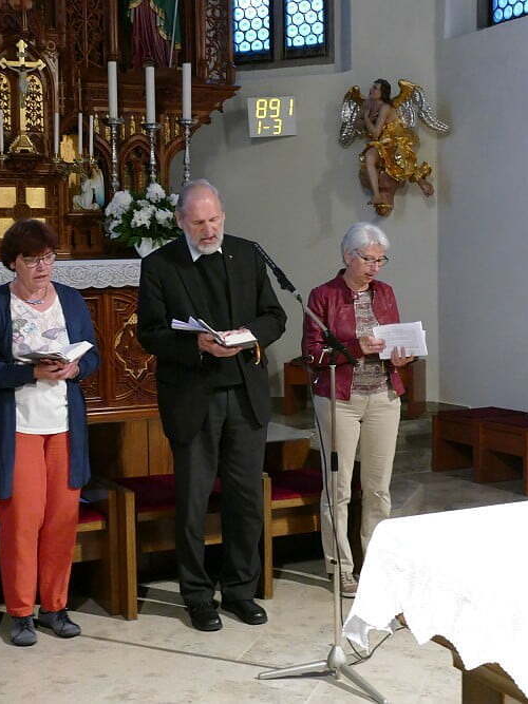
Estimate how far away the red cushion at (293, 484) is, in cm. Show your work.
Edge pixels: (271, 485), (321, 482)
True size ≈ 24.2 cm
Size in the image = √((321 − 271)² + (485 − 482)²) = 50 px
Focal length ≈ 1110 px
Depth = focal length × true size ÷ size in the image = 1110 × 24.2 ÷ 50 = 537.2 cm
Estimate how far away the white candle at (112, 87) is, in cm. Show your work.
Edge pixels: (112, 60), (113, 121)
True size ≈ 38.6 cm
Size in the image = √((113 − 112)² + (121 − 60)²) = 61 px
Depth = focal length × true size ÷ size in the image = 1110 × 38.6 ÷ 61 = 702.4 cm
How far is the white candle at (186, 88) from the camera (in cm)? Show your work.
Edge pixels: (186, 62), (186, 121)
True size ≈ 38.3 cm
Size in the image = 121 − 62 = 59 px
Depth = focal length × true size ÷ size in the image = 1110 × 38.3 ÷ 59 = 720.6 cm
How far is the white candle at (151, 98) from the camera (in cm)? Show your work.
Edge pixels: (149, 65), (151, 124)
True size ≈ 37.8 cm
Size in the image = √((151 − 149)² + (124 − 65)²) = 59 px
Depth = focal length × true size ÷ size in the image = 1110 × 37.8 ÷ 59 = 711.2 cm
